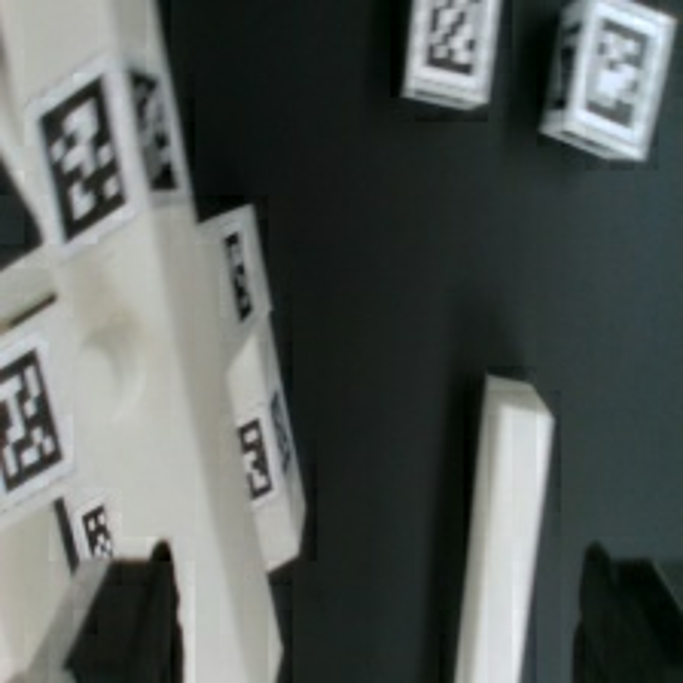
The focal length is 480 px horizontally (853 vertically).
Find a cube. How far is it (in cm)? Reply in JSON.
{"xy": [452, 44], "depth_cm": 18.9}
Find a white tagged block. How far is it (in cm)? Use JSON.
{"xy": [516, 440], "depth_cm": 20.5}
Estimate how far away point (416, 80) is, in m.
0.191
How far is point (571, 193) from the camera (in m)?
0.221
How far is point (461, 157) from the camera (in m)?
0.222
